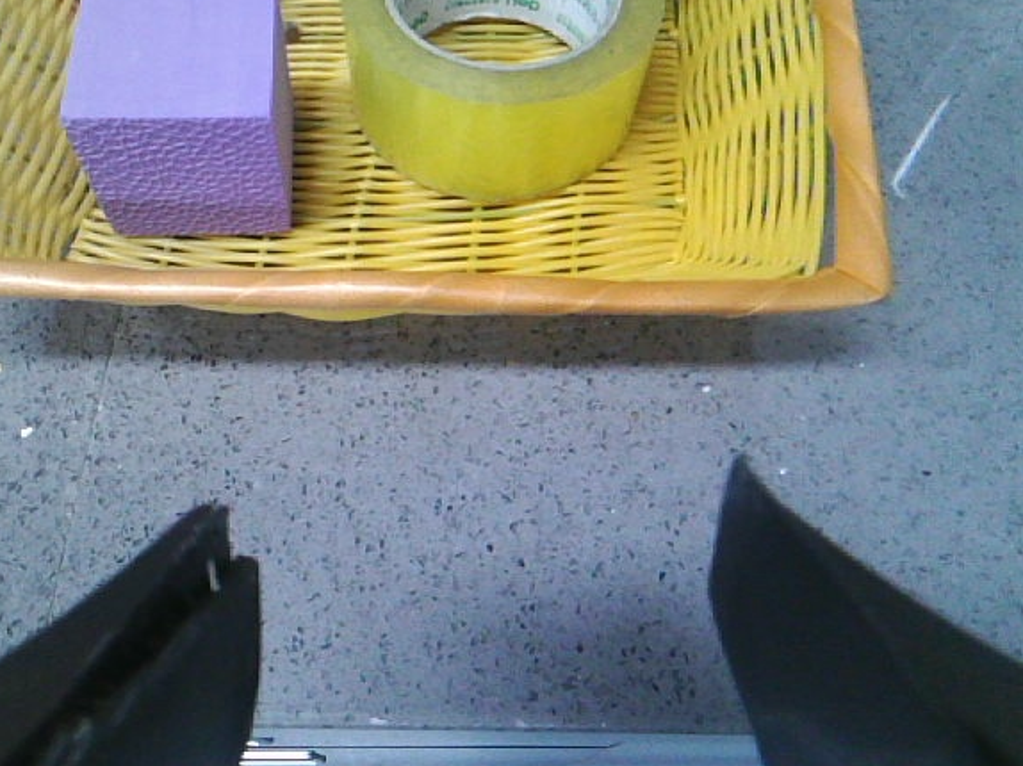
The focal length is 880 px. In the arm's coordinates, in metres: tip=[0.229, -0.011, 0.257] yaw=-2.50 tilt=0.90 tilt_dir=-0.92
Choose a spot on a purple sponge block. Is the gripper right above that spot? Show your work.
Purple sponge block: pixel (179, 97)
Going straight down, the gripper lands at: (491, 715)
Gap right in the image ≈ -0.087 m
Gap up in the image ≈ 0.156 m
Image right, in the arm's axes = (cos(yaw), sin(yaw)) = (cos(-2.50), sin(-2.50)) = (-0.801, -0.598)
Image up, in the arm's axes = (-sin(yaw), cos(yaw)) = (0.598, -0.801)
Move = gap right × image right + gap up × image up = -0.087 × (-0.801, -0.598) + 0.156 × (0.598, -0.801) = (0.163, -0.073) m
Target = tip + move = (0.229, -0.011) + (0.163, -0.073) = (0.392, -0.084) m
Length of the move = √(0.163² + (-0.073)²) = 0.179 m
Lined up (within 0.02 m)? 0.179 ≥ 0.02, so no
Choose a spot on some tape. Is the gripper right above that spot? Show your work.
Tape: pixel (473, 129)
Going straight down, the gripper lands at: (491, 715)
Gap right in the image ≈ -0.002 m
Gap up in the image ≈ 0.168 m
Image right, in the arm's axes = (cos(yaw), sin(yaw)) = (cos(-2.50), sin(-2.50)) = (-0.801, -0.598)
Image up, in the arm's axes = (-sin(yaw), cos(yaw)) = (0.598, -0.801)
Move = gap right × image right + gap up × image up = -0.002 × (-0.801, -0.598) + 0.168 × (0.598, -0.801) = (0.102, -0.133) m
Target = tip + move = (0.229, -0.011) + (0.102, -0.133) = (0.331, -0.144) m
Length of the move = √(0.102² + (-0.133)²) = 0.168 m
Lined up (within 0.02 m)? 0.168 ≥ 0.02, so no
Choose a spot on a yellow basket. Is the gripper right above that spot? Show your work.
Yellow basket: pixel (703, 218)
Going straight down, the gripper lands at: (491, 715)
Gap right in the image ≈ 0.078 m
Gap up in the image ≈ 0.154 m
Image right, in the arm's axes = (cos(yaw), sin(yaw)) = (cos(-2.50), sin(-2.50)) = (-0.801, -0.598)
Image up, in the arm's axes = (-sin(yaw), cos(yaw)) = (0.598, -0.801)
Move = gap right × image right + gap up × image up = 0.078 × (-0.801, -0.598) + 0.154 × (0.598, -0.801) = (0.030, -0.170) m
Target = tip + move = (0.229, -0.011) + (0.030, -0.170) = (0.259, -0.181) m
Length of the move = √(0.030² + (-0.170)²) = 0.173 m
Lined up (within 0.02 m)? 0.173 ≥ 0.02, so no
